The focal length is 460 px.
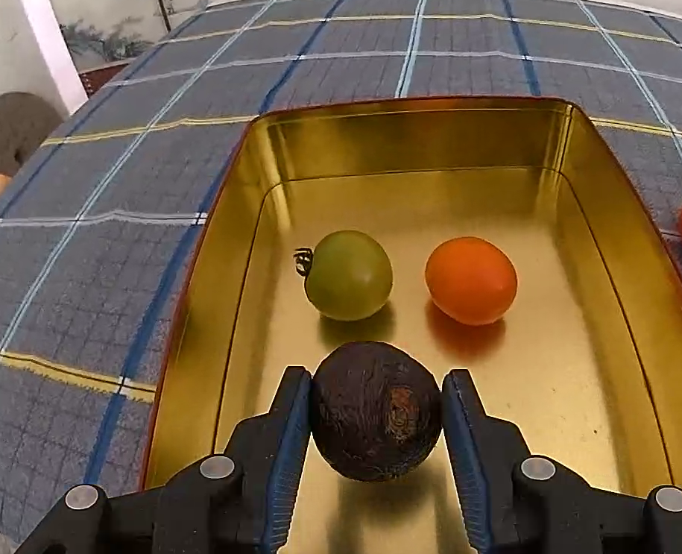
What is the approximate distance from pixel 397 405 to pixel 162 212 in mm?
215

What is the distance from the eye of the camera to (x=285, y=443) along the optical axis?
0.290 feet

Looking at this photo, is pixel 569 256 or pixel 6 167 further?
pixel 6 167

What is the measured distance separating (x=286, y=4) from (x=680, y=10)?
0.834 m

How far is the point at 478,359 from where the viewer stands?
0.590 feet

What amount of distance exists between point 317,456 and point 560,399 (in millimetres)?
97

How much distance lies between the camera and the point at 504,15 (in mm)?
427

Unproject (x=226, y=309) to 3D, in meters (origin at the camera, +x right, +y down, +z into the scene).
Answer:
(-0.049, 0.014, 0.193)

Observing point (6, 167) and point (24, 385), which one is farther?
point (6, 167)

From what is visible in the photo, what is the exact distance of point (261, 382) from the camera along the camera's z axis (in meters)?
0.187

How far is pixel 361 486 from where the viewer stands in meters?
0.154

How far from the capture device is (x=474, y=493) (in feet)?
0.243

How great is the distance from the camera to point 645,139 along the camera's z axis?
0.258 meters

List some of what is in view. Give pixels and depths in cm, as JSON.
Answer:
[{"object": "green tomato", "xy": [349, 274], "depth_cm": 17.8}, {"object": "gold tin tray", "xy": [618, 197], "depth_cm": 17.3}, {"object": "dark brown fruit", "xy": [378, 421], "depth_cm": 10.6}, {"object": "orange fruit", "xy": [471, 279], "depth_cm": 17.1}]

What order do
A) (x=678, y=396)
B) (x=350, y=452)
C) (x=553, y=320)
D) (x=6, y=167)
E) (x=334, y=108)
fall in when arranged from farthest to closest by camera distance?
(x=6, y=167) > (x=334, y=108) > (x=553, y=320) > (x=678, y=396) > (x=350, y=452)

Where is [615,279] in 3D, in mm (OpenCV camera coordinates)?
(125, 2, 184)

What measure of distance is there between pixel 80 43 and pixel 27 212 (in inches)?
57.40

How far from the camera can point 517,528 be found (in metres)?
0.063
